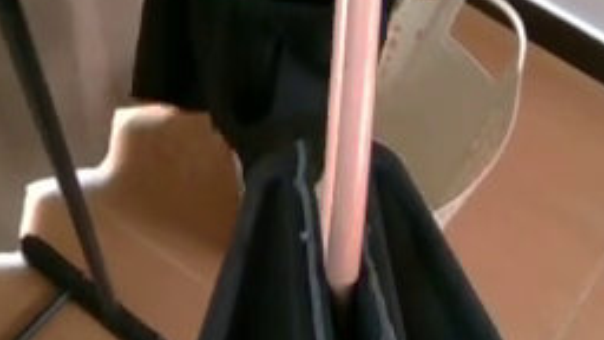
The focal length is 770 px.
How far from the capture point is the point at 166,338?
47.13 inches

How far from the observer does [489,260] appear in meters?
1.335

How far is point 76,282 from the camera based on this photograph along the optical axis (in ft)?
3.932

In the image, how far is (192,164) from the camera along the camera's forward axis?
137.0cm

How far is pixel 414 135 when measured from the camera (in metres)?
1.267

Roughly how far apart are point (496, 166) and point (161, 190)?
24.08 inches

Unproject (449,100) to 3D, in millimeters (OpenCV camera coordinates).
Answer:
(226, -108, 1194)

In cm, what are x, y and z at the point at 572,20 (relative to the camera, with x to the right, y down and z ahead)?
(50.8, -28.2, 147.7)

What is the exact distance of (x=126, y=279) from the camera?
4.109 ft

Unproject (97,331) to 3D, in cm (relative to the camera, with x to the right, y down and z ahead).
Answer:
(-31.6, 25.0, 117.3)

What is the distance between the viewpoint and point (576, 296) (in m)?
1.310

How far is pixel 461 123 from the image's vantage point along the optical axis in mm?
1180

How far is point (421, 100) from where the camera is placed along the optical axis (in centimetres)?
123.7
